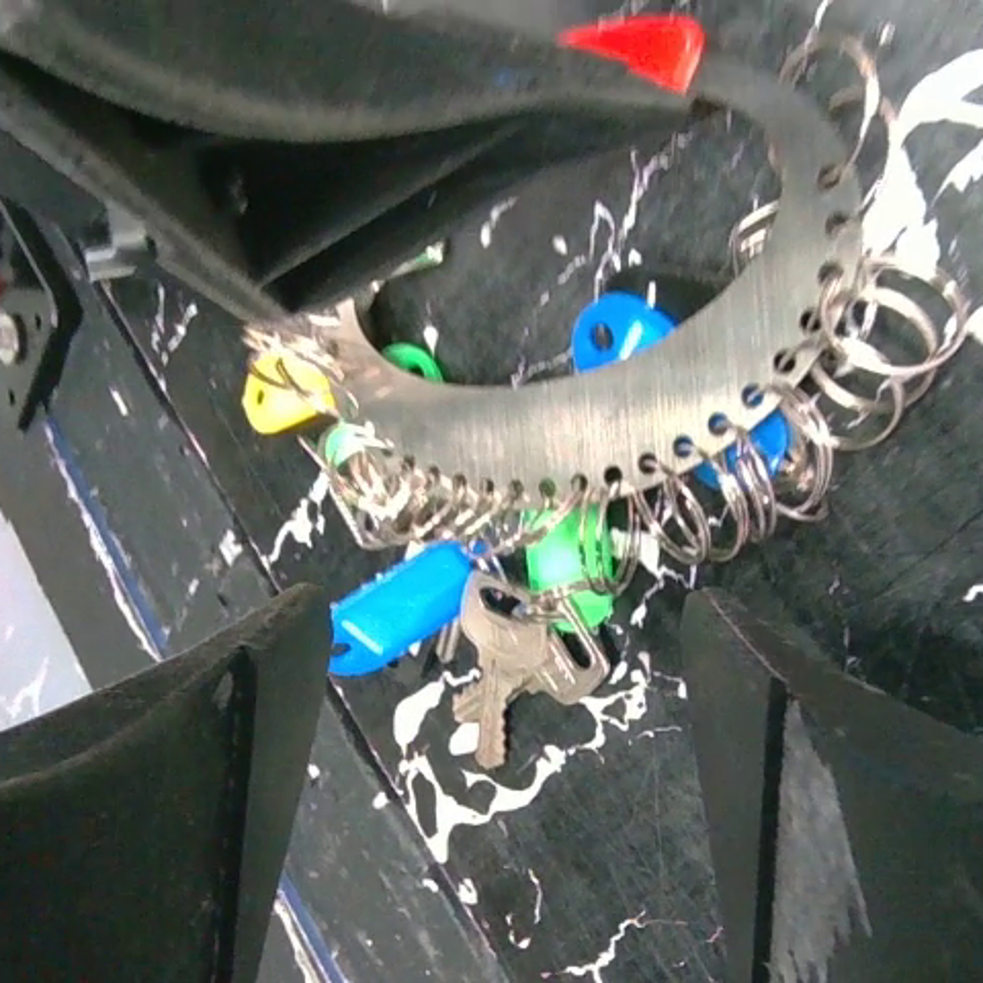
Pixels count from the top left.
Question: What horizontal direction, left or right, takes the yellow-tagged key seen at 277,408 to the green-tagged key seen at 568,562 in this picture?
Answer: Right.

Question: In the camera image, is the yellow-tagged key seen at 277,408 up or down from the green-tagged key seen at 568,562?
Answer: Up.

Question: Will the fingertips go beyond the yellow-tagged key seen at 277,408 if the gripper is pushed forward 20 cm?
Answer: Yes.

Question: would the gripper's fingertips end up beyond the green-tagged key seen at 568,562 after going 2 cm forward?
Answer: No.

